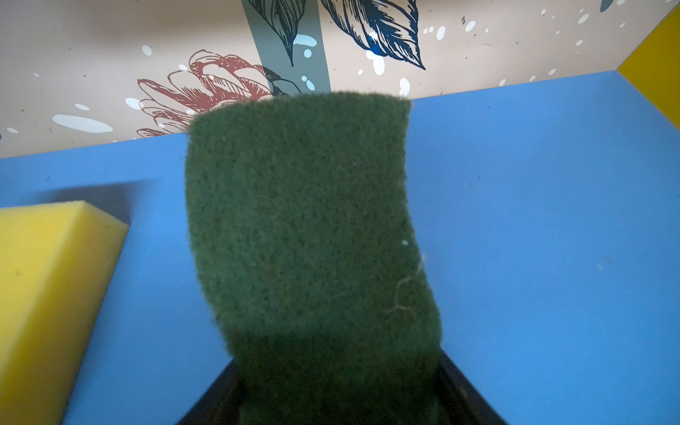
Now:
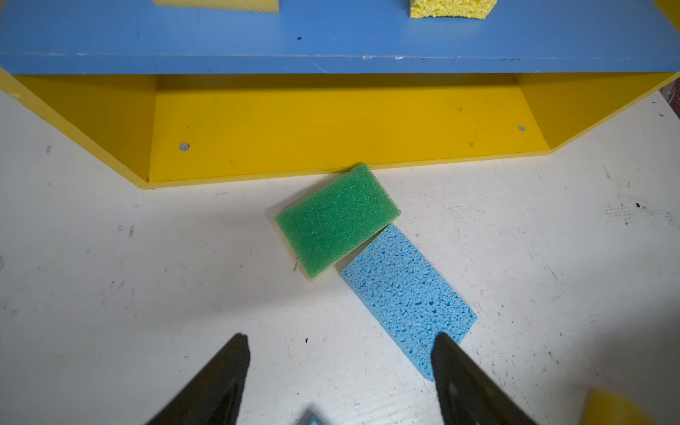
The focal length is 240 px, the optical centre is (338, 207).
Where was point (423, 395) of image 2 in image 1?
out of view
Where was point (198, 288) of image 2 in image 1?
out of view
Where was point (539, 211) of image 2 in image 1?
out of view
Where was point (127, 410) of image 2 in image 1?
out of view
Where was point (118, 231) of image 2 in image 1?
out of view
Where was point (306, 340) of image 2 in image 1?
out of view
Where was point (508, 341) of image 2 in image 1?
out of view
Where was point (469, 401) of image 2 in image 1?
on the gripper
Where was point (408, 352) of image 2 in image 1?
out of view
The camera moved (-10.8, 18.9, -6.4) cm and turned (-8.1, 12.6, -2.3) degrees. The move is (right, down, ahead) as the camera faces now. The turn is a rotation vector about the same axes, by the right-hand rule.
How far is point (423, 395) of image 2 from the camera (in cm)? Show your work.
Same point in image 1: out of view, so can't triangulate
Estimated depth: about 21.7 cm
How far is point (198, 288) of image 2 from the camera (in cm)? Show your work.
Same point in image 1: out of view, so can't triangulate
Estimated depth: about 21.9 cm
